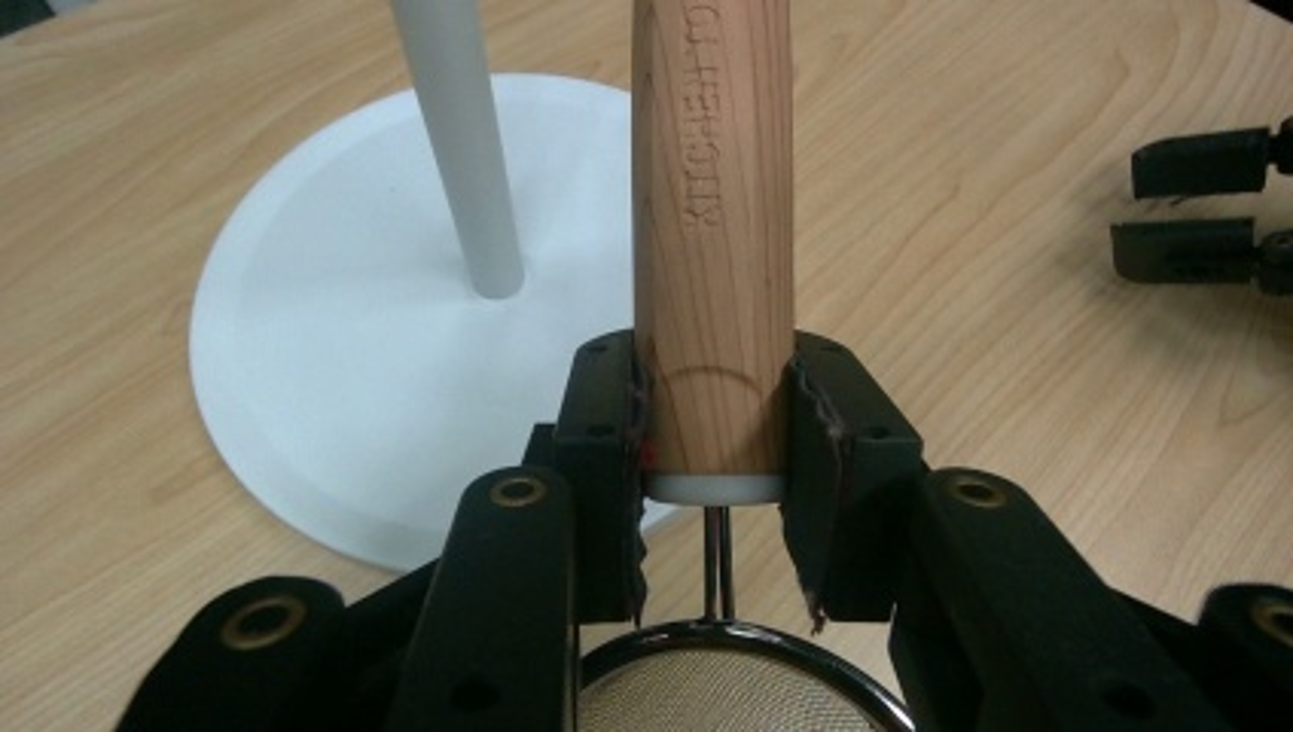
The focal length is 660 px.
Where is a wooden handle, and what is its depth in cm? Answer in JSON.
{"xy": [712, 44], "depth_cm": 9.4}
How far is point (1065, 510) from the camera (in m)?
0.219
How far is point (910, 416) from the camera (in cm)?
23.2
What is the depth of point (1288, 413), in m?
0.238
